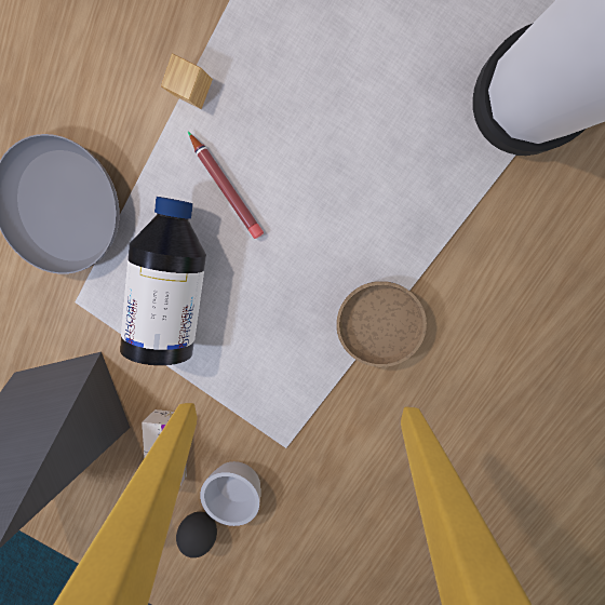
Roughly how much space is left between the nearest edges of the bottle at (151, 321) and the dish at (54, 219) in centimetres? ~3 centimeters
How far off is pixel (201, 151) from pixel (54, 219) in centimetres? ~17 centimeters
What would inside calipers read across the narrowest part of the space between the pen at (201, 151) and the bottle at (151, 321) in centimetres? ~3 centimeters
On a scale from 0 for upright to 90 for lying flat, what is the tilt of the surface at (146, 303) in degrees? ~88 degrees
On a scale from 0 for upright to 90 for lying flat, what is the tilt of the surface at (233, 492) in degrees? ~90 degrees
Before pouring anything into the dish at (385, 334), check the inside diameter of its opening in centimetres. ~7 centimeters
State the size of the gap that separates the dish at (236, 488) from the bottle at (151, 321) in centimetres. ~13 centimeters
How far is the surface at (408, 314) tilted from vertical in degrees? ~90 degrees
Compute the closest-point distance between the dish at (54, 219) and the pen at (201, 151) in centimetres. ~8 centimeters
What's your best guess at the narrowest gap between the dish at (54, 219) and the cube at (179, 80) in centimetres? ~9 centimeters
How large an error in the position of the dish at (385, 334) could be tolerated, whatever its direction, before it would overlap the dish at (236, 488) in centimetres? ~17 centimeters
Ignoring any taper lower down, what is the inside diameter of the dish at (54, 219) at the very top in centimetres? ~12 centimeters
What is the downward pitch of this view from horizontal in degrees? ~76 degrees
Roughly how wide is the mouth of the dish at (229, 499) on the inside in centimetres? ~5 centimeters
